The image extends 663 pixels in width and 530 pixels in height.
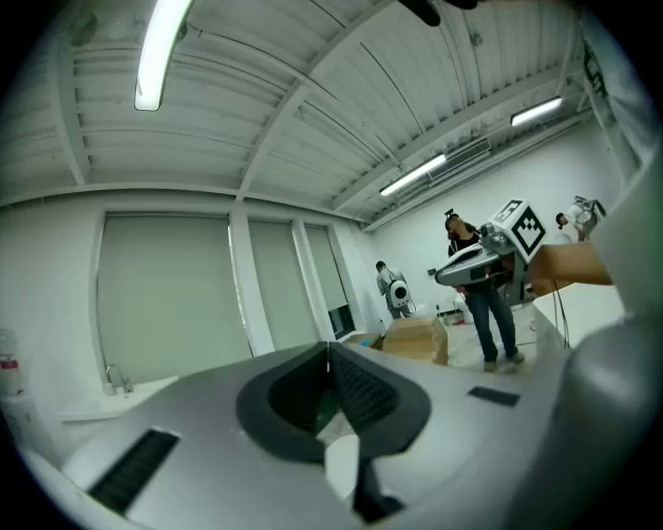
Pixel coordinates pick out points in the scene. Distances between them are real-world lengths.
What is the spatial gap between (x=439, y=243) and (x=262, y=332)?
360.5 centimetres

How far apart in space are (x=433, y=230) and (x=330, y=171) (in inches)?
98.82

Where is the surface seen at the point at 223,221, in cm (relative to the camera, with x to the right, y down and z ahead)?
(-141.5, -57.5, 181.1)

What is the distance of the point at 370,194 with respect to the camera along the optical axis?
3040mm

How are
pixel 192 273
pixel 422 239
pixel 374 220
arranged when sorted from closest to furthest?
pixel 192 273 < pixel 422 239 < pixel 374 220

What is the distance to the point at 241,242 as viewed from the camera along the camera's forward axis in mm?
1758

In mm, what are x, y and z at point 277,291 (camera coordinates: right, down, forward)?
(-713, 355, 2011)

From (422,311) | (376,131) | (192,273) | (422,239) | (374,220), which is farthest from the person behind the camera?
(374,220)

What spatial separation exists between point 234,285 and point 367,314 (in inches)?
90.25

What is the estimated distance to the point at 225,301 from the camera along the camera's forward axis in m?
1.564

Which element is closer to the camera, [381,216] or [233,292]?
[233,292]

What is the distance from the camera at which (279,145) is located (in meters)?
1.473

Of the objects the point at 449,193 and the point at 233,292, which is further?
the point at 449,193

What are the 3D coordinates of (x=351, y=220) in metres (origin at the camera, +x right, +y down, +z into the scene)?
(0.458, -1.053, 3.637)

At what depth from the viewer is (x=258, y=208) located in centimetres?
202.2

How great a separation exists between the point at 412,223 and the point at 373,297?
1.938 meters

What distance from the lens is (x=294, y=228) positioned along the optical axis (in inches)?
98.92

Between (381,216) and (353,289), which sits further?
(381,216)

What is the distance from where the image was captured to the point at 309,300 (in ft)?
7.586

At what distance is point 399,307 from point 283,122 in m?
2.828

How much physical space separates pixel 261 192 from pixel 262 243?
2.253 ft

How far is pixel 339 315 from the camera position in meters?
2.871

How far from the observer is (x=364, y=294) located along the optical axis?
303.9 cm
